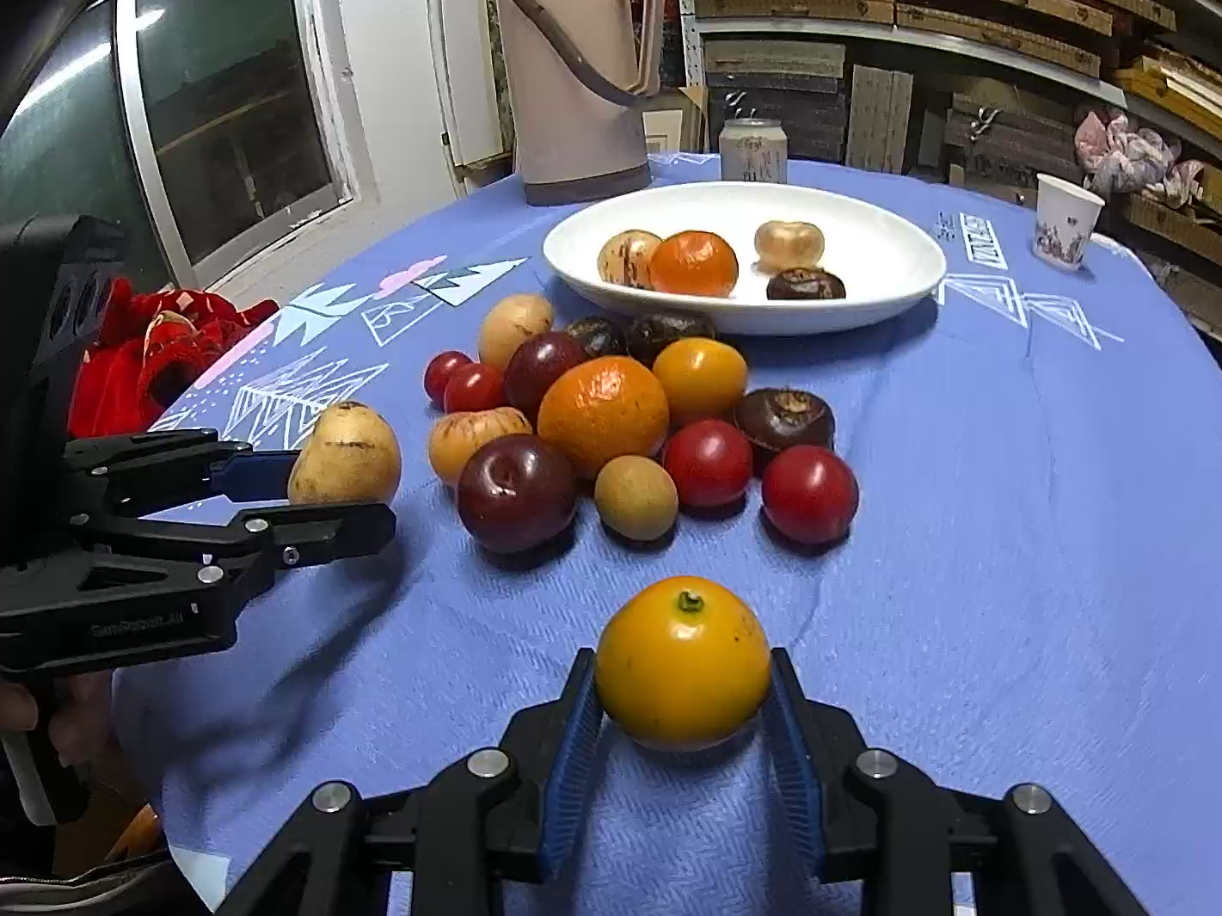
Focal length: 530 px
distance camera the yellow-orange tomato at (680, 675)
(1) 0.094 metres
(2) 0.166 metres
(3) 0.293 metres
1
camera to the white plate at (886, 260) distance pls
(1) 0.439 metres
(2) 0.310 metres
2
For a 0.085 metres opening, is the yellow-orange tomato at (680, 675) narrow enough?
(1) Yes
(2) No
1
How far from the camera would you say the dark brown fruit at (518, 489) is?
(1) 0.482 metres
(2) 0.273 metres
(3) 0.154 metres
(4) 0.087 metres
3
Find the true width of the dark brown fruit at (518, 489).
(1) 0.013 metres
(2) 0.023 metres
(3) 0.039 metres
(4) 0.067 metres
3
